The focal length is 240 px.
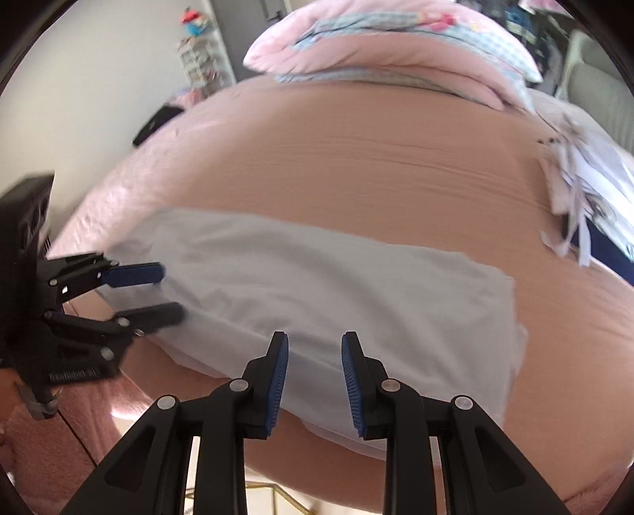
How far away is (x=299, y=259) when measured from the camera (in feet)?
0.67

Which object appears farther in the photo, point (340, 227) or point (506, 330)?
point (340, 227)

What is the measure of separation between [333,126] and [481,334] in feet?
1.31

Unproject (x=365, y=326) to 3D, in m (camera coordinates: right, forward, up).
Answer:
(0.033, 0.162, -0.034)

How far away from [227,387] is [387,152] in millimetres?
330

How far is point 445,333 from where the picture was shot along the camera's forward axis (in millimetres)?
145

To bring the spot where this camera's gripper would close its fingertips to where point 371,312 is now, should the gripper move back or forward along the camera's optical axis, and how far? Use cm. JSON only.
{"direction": "forward", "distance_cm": 3.7}

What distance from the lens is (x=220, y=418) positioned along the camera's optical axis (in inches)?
2.38

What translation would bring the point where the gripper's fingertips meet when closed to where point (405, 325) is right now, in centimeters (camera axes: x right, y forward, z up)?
(5.8, 2.5, 0.4)

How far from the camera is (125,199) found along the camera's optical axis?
40.7 cm

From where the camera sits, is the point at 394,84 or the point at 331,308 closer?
the point at 331,308

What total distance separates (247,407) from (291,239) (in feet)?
0.54

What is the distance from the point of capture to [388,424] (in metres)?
0.07

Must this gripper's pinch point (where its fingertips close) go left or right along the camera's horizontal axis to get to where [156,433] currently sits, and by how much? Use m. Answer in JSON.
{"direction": "left", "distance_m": 0.049}

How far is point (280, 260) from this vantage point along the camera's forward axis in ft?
0.68

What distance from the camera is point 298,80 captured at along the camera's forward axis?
60.9 centimetres

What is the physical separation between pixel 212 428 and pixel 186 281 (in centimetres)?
18.4

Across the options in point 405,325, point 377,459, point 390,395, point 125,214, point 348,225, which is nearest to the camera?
point 390,395

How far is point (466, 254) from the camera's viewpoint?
18.5 centimetres

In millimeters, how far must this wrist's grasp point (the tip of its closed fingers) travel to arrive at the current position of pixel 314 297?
57

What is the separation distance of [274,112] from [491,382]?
643mm

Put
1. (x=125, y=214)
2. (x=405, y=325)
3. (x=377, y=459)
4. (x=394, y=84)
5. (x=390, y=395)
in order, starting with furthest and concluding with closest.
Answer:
(x=394, y=84) → (x=125, y=214) → (x=405, y=325) → (x=377, y=459) → (x=390, y=395)

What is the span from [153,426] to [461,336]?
174 mm

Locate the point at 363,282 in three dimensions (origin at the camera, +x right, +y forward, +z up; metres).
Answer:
(0.035, 0.179, -0.005)

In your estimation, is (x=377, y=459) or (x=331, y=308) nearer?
(x=377, y=459)

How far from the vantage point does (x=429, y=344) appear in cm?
14.3

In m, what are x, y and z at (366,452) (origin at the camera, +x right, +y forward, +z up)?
(0.030, 0.118, -0.107)
